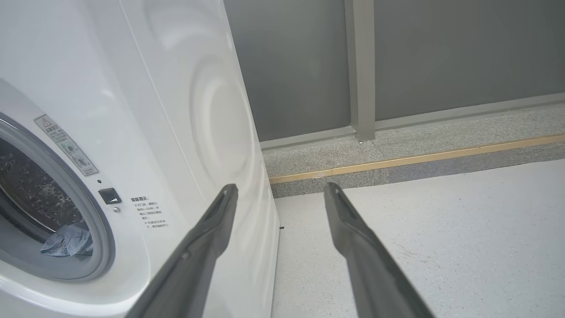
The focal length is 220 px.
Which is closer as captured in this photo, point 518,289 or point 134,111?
point 134,111

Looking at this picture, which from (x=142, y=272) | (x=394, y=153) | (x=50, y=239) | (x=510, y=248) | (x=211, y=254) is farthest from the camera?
(x=394, y=153)

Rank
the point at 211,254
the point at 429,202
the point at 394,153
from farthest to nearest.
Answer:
the point at 394,153 → the point at 429,202 → the point at 211,254

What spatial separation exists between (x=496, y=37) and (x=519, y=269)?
3.746ft

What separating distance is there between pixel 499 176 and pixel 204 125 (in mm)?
1185

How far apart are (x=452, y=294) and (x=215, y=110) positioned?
2.411 ft

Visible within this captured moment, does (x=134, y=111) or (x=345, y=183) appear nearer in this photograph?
(x=134, y=111)

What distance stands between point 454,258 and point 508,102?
1.118 meters

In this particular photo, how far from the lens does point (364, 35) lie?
0.951m

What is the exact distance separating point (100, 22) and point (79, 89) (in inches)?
2.58

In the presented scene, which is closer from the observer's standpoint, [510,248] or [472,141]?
[510,248]

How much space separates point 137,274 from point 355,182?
885mm

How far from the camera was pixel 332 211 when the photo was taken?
97 millimetres

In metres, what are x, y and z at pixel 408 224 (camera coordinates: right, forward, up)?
(0.461, 0.783, -0.178)

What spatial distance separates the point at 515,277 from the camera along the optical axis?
0.542m

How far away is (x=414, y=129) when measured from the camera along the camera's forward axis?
3.864ft

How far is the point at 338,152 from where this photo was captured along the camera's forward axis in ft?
3.653

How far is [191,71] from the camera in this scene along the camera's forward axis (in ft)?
1.106

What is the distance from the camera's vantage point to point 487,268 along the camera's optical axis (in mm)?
584

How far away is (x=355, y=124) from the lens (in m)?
1.167

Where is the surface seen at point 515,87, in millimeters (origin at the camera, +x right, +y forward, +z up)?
(1289, 1119, 489)

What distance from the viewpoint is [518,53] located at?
3.418ft

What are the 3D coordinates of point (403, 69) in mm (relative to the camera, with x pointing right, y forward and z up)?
(633, 1115, 556)
